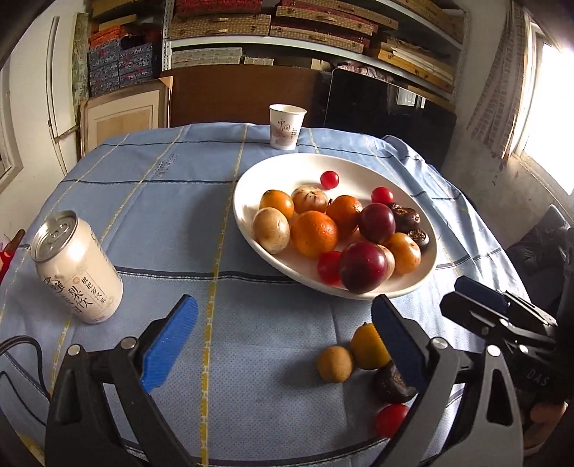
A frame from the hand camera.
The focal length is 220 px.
Operator: What's the spatial distance between pixel (280, 351) and pixel (438, 281)?
[a] 41 cm
[b] 21 cm
[c] 11 cm
[d] 80 cm
Robot: [b]
Operator: Tell me how far into the scene pixel (387, 319) sits, measured from the camera.
[a] 9 cm
[b] 19 cm
Robot: [a]
Operator: Relative to the camera, is pixel (213, 245) nearer than pixel (250, 142)?
[a] Yes
[b] No
Robot: [a]
Operator: Looking at this photo, what's the depth of pixel (218, 119)?
[a] 106 cm
[b] 33 cm
[c] 59 cm
Robot: [a]
Operator: Who's closer to the camera, pixel (438, 281) or pixel (280, 351)?
[a] pixel (280, 351)
[b] pixel (438, 281)
Robot: [a]
Operator: What is the Euclidean distance between pixel (417, 354) and pixel (387, 319) in centimeters?
Robot: 3 cm.
Operator: At what distance from the camera does pixel (417, 354) appear?
[a] 12 cm
[b] 25 cm
[c] 6 cm
[d] 3 cm
Robot: [c]
Operator: How far apart, point to point, are pixel (213, 245) and pixel (250, 142)?
[a] 29 cm
[b] 132 cm
[c] 62 cm
[d] 14 cm
Robot: [a]
